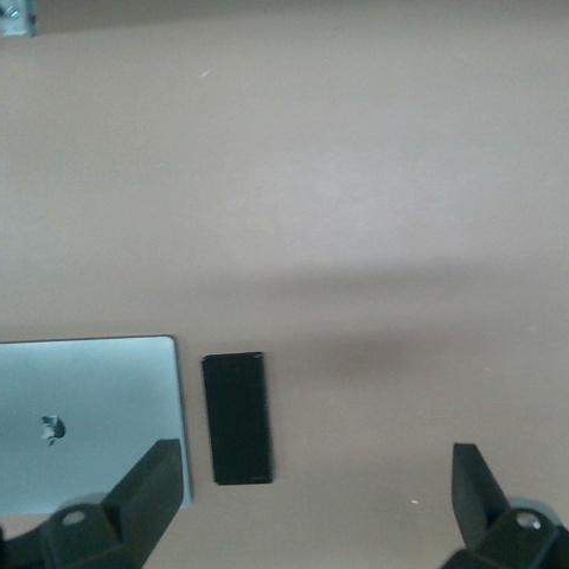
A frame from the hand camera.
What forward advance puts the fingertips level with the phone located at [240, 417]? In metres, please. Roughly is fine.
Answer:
0.36 metres
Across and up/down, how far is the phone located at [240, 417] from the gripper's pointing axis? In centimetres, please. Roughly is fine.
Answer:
left: 12 centimetres / down: 14 centimetres
